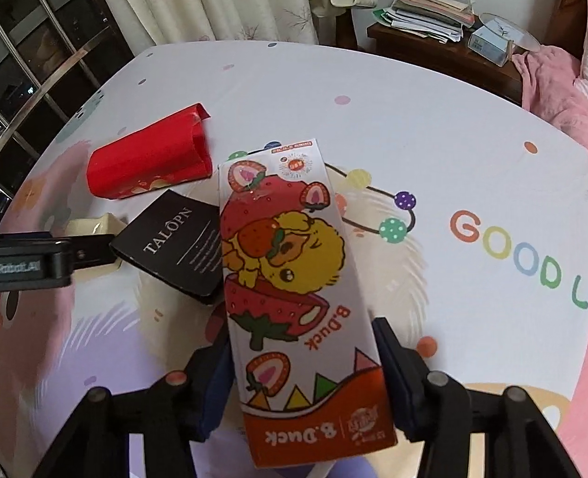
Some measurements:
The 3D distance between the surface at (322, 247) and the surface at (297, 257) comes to 1.0 cm.
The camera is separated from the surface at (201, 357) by 8.5 cm.
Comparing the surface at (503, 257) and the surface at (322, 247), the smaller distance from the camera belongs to the surface at (322, 247).
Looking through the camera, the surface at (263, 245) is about 10.8 cm away.
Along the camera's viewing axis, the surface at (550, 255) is 11.8 cm out.
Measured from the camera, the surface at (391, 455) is 9.6 cm away.
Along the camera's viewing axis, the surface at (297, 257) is 10.3 cm out.
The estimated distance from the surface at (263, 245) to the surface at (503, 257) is 12.9 cm.
